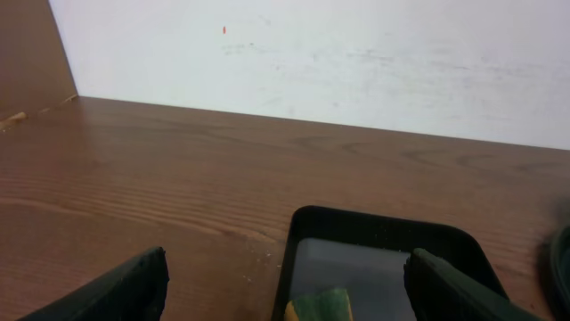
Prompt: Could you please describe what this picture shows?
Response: A brown wood-grain surface with a white panel behind it holds a black tray with a green item inside, and dark gripper fingers show at the bottom edge.

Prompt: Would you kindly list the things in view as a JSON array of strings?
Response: ["black tray", "green item", "brown wood-grain surface", "white panel", "dark gripper fingers", "dark object at the right edge"]

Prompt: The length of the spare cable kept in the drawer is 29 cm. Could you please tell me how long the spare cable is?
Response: 29 cm

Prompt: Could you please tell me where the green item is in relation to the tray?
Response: The green item is in the black tray.

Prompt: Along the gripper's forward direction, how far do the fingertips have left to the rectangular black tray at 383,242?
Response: 6.8 inches.

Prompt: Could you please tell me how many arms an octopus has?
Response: Eight arms

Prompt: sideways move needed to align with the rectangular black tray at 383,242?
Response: 4.2 inches to the right to line up with the rectangular black tray at 383,242.

